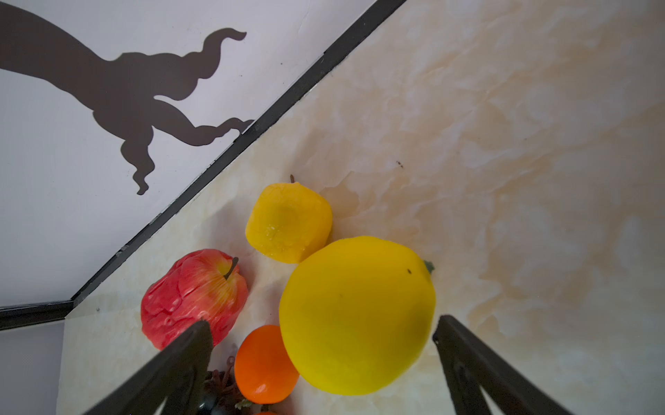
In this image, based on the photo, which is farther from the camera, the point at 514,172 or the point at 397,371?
the point at 514,172

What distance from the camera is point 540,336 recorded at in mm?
106

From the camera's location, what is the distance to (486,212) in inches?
4.86

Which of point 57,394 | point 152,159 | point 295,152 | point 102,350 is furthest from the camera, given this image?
point 57,394

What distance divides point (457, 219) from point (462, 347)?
0.069m

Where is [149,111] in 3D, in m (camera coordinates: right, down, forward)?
(-0.176, -0.083, 0.235)

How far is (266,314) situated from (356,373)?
116 millimetres

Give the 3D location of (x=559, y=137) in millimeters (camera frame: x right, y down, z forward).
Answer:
(114, -28, 112)

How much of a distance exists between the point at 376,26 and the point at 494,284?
19.1cm

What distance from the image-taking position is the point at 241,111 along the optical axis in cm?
25.9

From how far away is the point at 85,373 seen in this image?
38.1 cm

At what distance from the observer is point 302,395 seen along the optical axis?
166mm

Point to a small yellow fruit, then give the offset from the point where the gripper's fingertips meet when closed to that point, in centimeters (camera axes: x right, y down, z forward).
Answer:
(287,222), offset (-2.2, -3.8, 4.3)

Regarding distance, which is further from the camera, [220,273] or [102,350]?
[102,350]

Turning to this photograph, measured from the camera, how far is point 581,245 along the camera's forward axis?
103 mm

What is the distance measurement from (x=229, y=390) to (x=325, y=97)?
23.7 cm

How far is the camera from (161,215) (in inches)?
13.99

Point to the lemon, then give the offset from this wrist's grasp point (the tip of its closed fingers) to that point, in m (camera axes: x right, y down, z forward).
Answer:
(356, 316), offset (0.013, -0.005, 0.003)

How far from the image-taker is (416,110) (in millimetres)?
152
